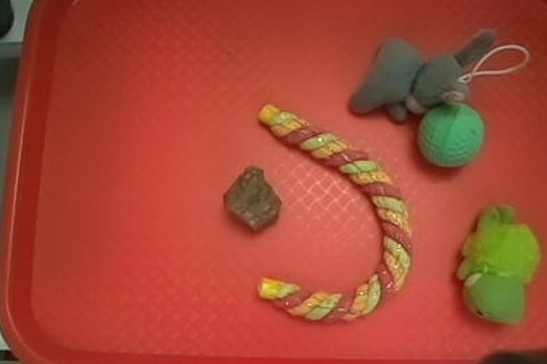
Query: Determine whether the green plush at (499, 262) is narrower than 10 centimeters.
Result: yes
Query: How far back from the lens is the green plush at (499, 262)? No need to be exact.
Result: around 27 centimeters
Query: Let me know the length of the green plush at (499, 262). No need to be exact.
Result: around 7 centimeters
